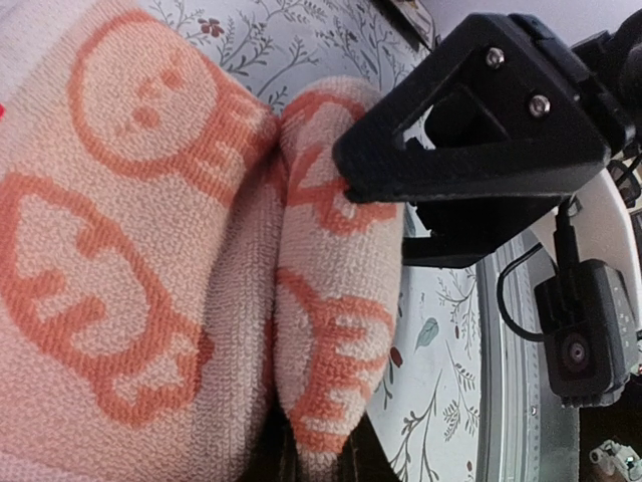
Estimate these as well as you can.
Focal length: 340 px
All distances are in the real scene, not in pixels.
Input: Now find how far the spot at [340, 57] is from the spot at [83, 183]. Tell me briefly.
Output: Estimated: 7.5 inches.
Input: Distance between the spot at [164, 301] and the spot at [212, 276] please
Answer in a sentence.
Output: I'd say 0.6 inches.
Input: The spot at [509, 35] to the spot at [100, 133], how far? Tell me briefly.
Output: Best guess: 4.8 inches.
Input: Checking: how far is the spot at [83, 183] from my camera right now? Tell me briefly.
Output: About 2.6 inches from the camera.
Input: Compute the depth of the spot at [340, 57] in camera coordinates. Tell me briefly.
Output: 8.2 inches.
